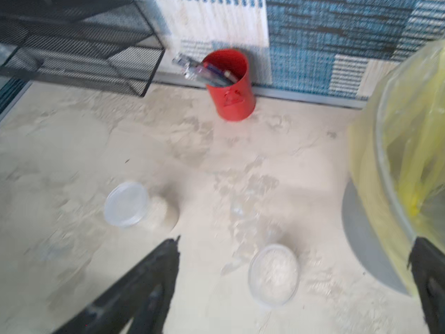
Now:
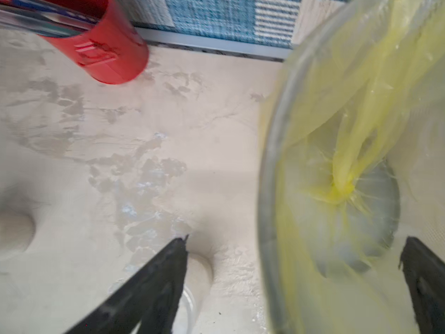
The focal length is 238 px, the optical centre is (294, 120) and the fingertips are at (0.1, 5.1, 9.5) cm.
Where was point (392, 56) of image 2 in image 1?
[442, 87]
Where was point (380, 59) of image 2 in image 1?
[434, 89]
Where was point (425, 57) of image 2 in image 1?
out of view
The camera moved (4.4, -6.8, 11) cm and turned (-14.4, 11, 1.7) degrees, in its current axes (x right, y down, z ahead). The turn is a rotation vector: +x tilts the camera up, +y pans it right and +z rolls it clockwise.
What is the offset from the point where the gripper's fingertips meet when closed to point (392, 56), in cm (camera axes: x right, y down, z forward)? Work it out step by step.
Same point in image 1: (442, 87)
Lens distortion: small
Corrected for the turn = (442, 87) rotated by (14.4, -11, -1.7) degrees = (390, 25)
Shift in y = 25 - 56 = -31 px
Pixels from centre = 25 - 120 = -95 px
Depth = (focal length · move down - pixels from centre · move ahead) / shift = (238 · (-6.8) - (-95) · 11) / (-31) = (-1618.4 - (-1045)) / (-31) = -573.4 / (-31) = 18.5 cm
Right of the camera ≈ 7.6 cm
Down from the camera ≈ -4.6 cm
Offset = (right, down, depth) - fingertips = (7.6, -4.6, 18.5) - (0.1, 5.1, 9.5) = (7.5, -9.7, 9.0) cm
Between the fingers? no
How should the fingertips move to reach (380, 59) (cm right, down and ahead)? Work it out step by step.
Same point in image 1: (434, 89)
Lens distortion: small
Corrected for the turn = (434, 89) rotated by (14.4, -11, -1.7) degrees = (383, 27)
Shift in y = 27 - 59 = -32 px
Pixels from centre = 27 - 120 = -93 px
Depth = (focal length · move down - pixels from centre · move ahead) / shift = (238 · (-6.8) - (-93) · 11) / (-32) = (-1618.4 - (-1023)) / (-32) = -595.4 / (-32) = 18.6 cm
Right of the camera ≈ 6.7 cm
Down from the camera ≈ -4.5 cm
Offset = (right, down, depth) - fingertips = (6.7, -4.5, 18.6) - (0.1, 5.1, 9.5) = (6.6, -9.6, 9.1) cm
Between the fingers? no
